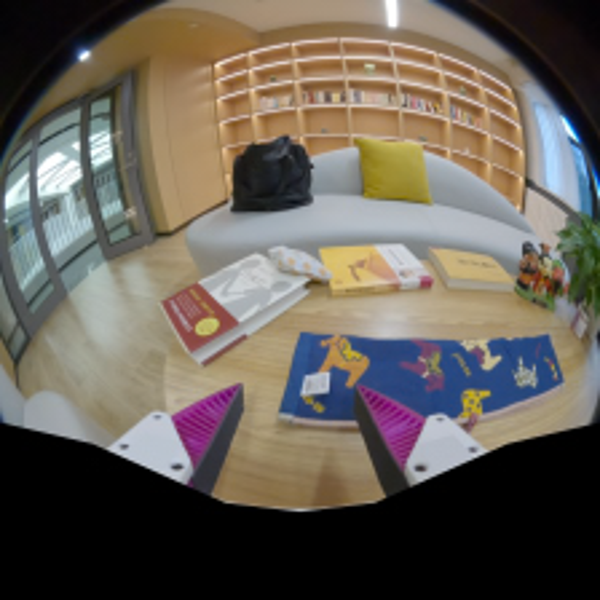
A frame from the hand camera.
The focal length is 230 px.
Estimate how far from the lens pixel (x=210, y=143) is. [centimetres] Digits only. 216.2
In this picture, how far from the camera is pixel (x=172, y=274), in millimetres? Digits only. 1473
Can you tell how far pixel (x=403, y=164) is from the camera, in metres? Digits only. 1.027
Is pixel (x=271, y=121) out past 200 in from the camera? No
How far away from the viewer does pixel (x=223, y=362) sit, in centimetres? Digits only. 29.6
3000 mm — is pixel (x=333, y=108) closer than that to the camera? Yes
